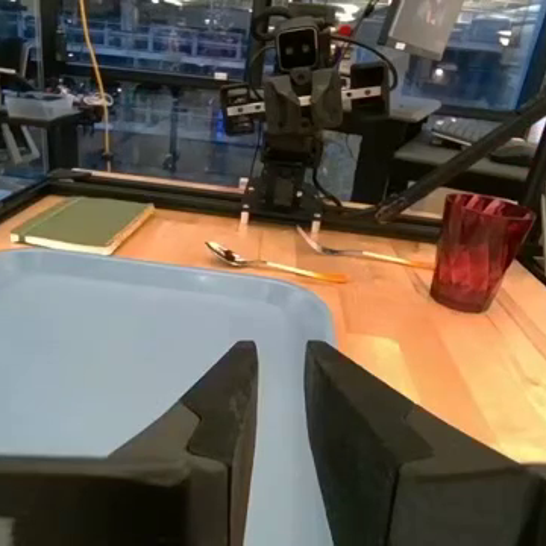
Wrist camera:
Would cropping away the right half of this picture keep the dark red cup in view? No
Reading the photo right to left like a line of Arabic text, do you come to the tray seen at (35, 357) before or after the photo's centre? After
